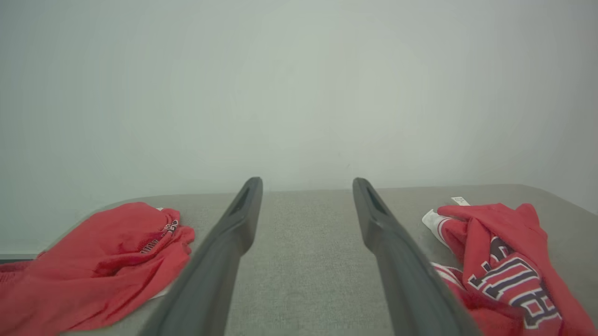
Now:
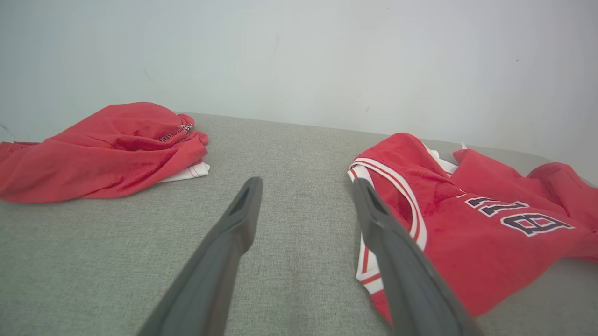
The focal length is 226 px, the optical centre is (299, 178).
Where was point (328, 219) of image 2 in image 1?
[325, 321]
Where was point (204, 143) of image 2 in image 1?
[190, 240]
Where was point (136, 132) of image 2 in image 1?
[120, 246]
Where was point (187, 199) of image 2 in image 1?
hidden
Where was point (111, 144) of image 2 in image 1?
[93, 271]
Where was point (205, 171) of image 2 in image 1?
hidden
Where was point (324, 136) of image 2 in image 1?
[311, 207]
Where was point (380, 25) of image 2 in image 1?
[349, 89]
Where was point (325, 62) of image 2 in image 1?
[303, 127]
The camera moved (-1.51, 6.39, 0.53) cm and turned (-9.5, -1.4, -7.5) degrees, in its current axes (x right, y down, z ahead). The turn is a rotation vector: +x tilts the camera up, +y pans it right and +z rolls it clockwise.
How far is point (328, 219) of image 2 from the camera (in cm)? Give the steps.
Match in image 1: (325, 321)
Lens distortion: small
Corrected for the turn = (325, 321) rotated by (9.5, 1.4, 7.5) degrees = (313, 276)
Shift in y = 276 − 219 = 57 px
Pixels from centre = 276 − 178 = 98 px
Depth = (focal length × move down − pixels from centre × move ahead) ÷ shift = (226 × 6.39 − 98 × 0.53) ÷ 57 = (1444.14 − 51.94) ÷ 57 = 1392.2 ÷ 57 = 24.4 cm
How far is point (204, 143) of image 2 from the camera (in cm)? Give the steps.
Match in image 1: (190, 240)
Lens distortion: small
Corrected for the turn = (190, 240) rotated by (9.5, 1.4, 7.5) degrees = (195, 187)
Shift in y = 187 − 143 = 44 px
Pixels from centre = 187 − 178 = 9 px
Depth = (focal length × move down − pixels from centre × move ahead) ÷ shift = (226 × 6.39 − 9 × 0.53) ÷ 44 = (1444.14 − 4.77) ÷ 44 = 1439.37 ÷ 44 = 32.7 cm
